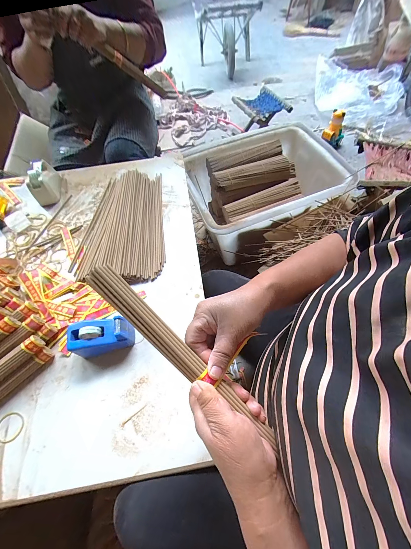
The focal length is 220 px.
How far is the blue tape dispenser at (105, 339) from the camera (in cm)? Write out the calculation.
Edge pixels: (66, 343), (135, 331)
Real size ~ 12.7 cm
Size in the image = sqrt((135 - 66)**2 + (343 - 331)**2) = 70 px
Depth = focal length * real size / size in the image = 220 * 12.7 / 70 = 39.9 cm
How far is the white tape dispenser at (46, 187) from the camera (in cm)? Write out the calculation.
Edge pixels: (43, 160), (43, 207)
Real size ~ 12.8 cm
Size in the image = 207 - 160 = 47 px
Depth = focal length * real size / size in the image = 220 * 12.8 / 47 = 59.9 cm
